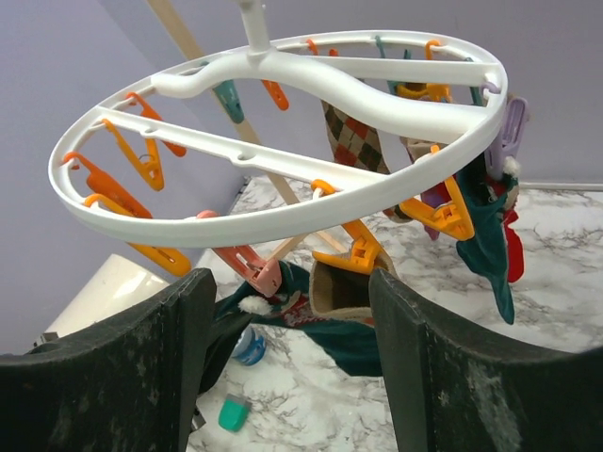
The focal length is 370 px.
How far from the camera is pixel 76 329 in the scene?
55.4cm

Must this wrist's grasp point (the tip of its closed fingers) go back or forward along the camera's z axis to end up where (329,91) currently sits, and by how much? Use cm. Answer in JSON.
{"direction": "forward", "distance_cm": 7.8}

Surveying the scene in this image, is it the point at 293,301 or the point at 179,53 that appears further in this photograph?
the point at 179,53

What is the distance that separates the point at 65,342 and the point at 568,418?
8.8cm

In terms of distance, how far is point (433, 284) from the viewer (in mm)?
620

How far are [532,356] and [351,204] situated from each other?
0.358 feet

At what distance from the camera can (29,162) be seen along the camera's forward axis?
66.5cm

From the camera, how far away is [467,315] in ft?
1.856

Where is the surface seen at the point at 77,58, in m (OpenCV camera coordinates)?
(-0.443, -0.332, 0.713)

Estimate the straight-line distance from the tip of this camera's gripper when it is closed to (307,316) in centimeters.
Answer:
11.2

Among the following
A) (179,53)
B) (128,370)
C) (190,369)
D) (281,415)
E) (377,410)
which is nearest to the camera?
(128,370)

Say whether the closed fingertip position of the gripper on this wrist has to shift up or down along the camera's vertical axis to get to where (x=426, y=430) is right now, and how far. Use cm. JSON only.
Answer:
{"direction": "down", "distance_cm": 2.4}

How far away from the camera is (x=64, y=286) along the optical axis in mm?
728

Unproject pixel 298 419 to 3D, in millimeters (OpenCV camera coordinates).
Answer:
(-10, 303, 581)

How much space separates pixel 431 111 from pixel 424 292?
0.476 m

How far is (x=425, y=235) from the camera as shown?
685 millimetres

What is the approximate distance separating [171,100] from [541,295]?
2.803ft

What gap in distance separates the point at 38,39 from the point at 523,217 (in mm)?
914

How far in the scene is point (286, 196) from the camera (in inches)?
28.95

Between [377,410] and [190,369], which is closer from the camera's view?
[190,369]

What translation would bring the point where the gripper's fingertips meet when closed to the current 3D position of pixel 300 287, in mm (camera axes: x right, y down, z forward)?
(3, 18, 88)

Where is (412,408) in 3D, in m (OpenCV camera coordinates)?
(0.026, 0.044, 0.089)

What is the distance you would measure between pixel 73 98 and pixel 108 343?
809 mm

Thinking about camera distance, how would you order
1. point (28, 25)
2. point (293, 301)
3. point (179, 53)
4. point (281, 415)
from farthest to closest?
point (179, 53) > point (28, 25) > point (281, 415) > point (293, 301)

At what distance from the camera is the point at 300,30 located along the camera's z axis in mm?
600

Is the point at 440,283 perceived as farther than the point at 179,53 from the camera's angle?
No

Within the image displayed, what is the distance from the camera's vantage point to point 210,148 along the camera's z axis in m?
0.222
